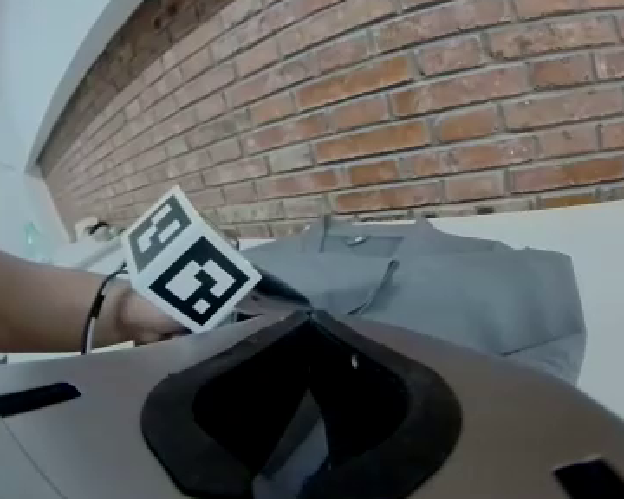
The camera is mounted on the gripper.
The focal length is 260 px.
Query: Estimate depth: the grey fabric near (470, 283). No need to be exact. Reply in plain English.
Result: Around 11 in.
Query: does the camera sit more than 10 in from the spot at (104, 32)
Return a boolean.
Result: True
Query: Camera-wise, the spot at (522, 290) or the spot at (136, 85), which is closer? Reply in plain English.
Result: It's the spot at (522, 290).
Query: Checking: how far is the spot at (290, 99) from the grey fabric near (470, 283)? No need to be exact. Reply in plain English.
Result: Best guess: 18 in.
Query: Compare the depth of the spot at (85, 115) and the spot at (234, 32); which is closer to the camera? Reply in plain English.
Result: It looks like the spot at (234, 32) is nearer.
